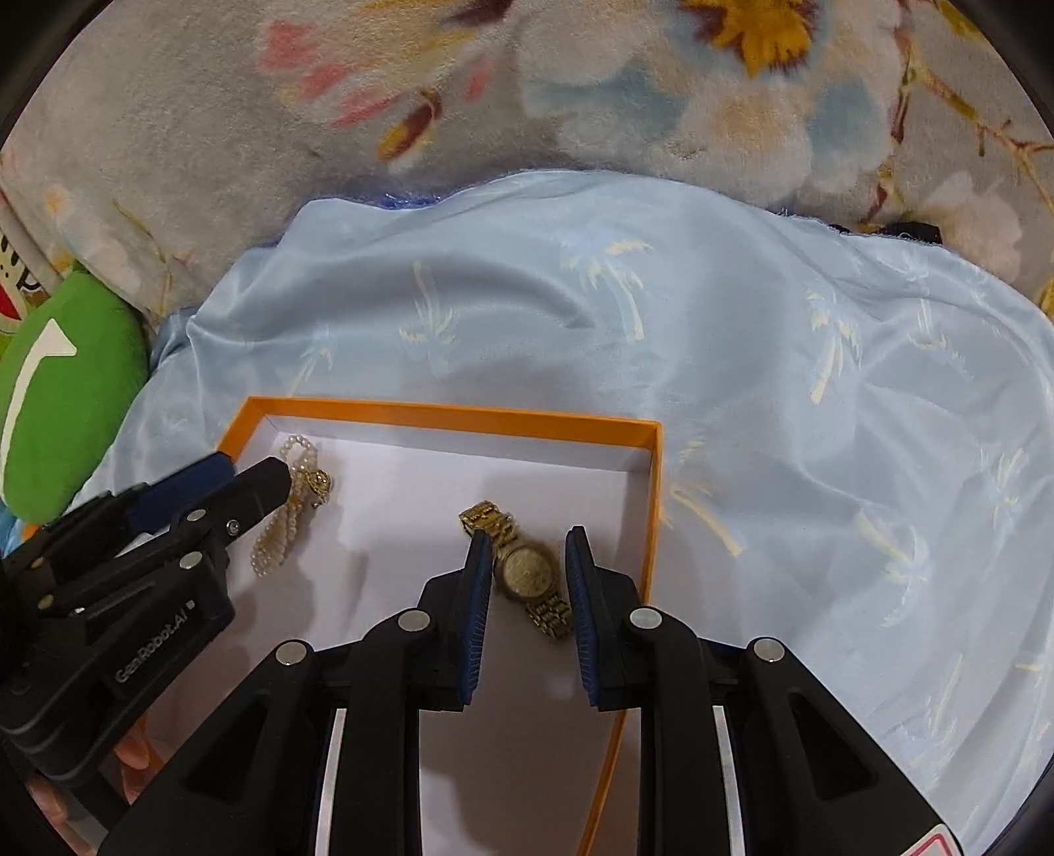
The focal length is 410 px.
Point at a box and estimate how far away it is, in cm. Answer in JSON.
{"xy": [514, 771], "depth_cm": 9.9}
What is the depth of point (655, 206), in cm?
15.3
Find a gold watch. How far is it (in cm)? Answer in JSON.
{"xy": [525, 565], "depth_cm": 13.2}
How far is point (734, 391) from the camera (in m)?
0.14
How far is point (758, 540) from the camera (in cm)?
12.0
